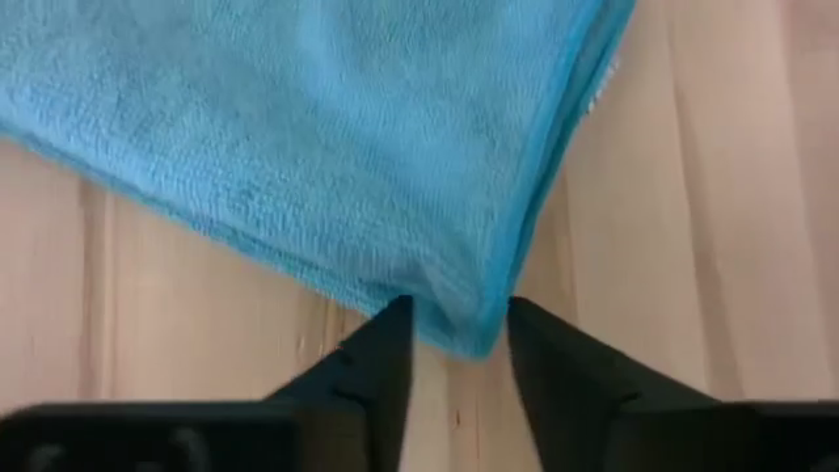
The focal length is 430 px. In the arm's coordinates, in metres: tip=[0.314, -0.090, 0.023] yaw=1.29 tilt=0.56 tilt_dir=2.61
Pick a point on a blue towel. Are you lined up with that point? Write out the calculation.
Blue towel: at (338, 130)
Where the gripper would land: (450, 314)
Error right in the picture ~ -0.034 m
Error up in the picture ~ 0.054 m
Picture right, in the arm's axes = (cos(yaw), sin(yaw)) = (cos(1.29), sin(1.29)) = (0.277, 0.961)
Picture up, in the arm's axes = (-sin(yaw), cos(yaw)) = (-0.961, 0.277)
Move = error right * picture right + error up * picture up = -0.034 * (0.277, 0.961) + 0.054 * (-0.961, 0.277) = (-0.061, -0.018) m
Goal = tip + move = (0.314, -0.090) + (-0.061, -0.018) = (0.253, -0.108) m
Length of the move = sqrt((-0.061)**2 + (-0.018)**2) = 0.064 m
Lined up (within 0.02 m)? 0.064 >= 0.02, so no
